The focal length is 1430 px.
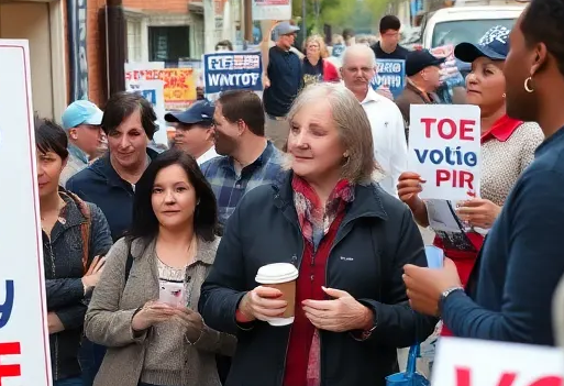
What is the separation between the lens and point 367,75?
39.4 feet

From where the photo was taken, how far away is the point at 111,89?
16623 millimetres

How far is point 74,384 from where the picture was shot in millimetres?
6353

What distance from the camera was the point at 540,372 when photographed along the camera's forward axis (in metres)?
2.21

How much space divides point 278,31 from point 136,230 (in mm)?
14031

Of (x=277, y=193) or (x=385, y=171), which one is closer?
(x=277, y=193)

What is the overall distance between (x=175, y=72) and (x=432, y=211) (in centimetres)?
1429

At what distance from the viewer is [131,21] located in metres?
38.7

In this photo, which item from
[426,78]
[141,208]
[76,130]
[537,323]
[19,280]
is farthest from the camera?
[426,78]

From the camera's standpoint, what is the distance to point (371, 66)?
12.1m

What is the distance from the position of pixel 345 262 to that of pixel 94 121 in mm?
4245

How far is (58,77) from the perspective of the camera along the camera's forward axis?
618 inches

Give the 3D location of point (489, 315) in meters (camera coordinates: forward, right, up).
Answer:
(3.67, 0.53, -0.31)

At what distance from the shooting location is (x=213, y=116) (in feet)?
27.4

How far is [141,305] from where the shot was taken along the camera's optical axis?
5.87 m

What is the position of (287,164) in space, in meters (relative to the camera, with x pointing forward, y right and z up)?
(5.39, 0.02, 0.11)

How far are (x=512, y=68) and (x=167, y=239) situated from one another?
249 cm

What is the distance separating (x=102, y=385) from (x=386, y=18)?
608 inches

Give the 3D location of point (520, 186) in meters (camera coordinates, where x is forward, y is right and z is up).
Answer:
(3.60, 0.59, 0.02)

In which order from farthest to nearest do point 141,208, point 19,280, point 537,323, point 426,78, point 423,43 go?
point 423,43
point 426,78
point 141,208
point 19,280
point 537,323

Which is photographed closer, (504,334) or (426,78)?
(504,334)

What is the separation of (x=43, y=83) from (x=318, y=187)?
35.4 feet

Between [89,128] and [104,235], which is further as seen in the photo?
[89,128]
